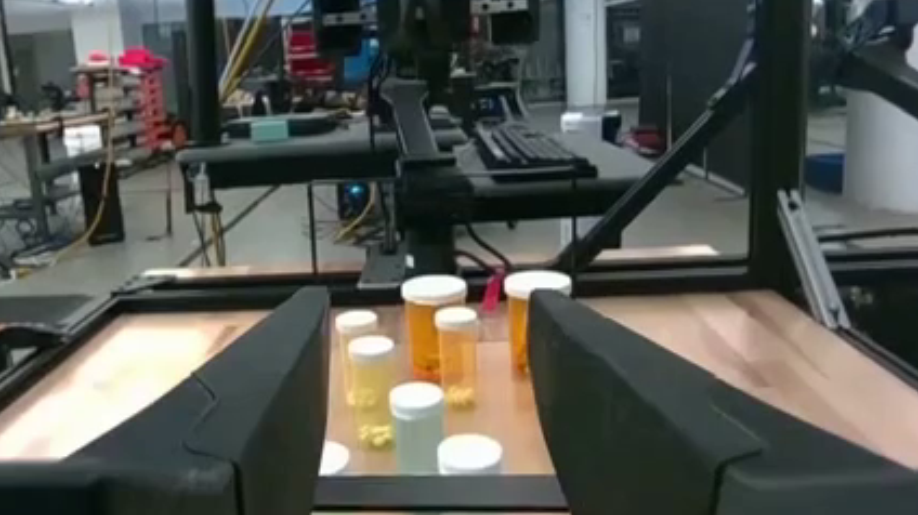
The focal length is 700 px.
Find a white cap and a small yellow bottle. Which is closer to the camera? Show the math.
White cap: at (470, 451), depth ≈ 35.0 cm
Small yellow bottle: at (369, 349), depth ≈ 44.3 cm
Compare the depths: 35.0 < 44.3
Closer: white cap
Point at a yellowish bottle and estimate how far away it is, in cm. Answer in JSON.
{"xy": [455, 319], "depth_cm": 46.8}
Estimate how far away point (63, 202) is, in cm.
441.4
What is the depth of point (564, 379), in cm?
8.9
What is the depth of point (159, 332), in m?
0.673
